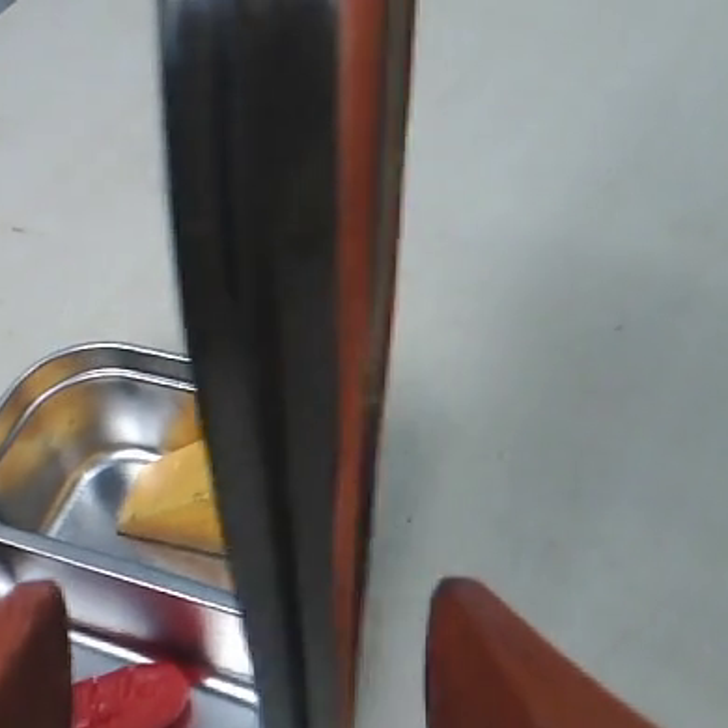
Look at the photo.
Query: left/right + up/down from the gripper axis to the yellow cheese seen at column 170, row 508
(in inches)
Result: The gripper should go 1 inch to the left and 4 inches down.
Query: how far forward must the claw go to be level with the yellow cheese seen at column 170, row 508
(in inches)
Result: That'd be 9 inches.
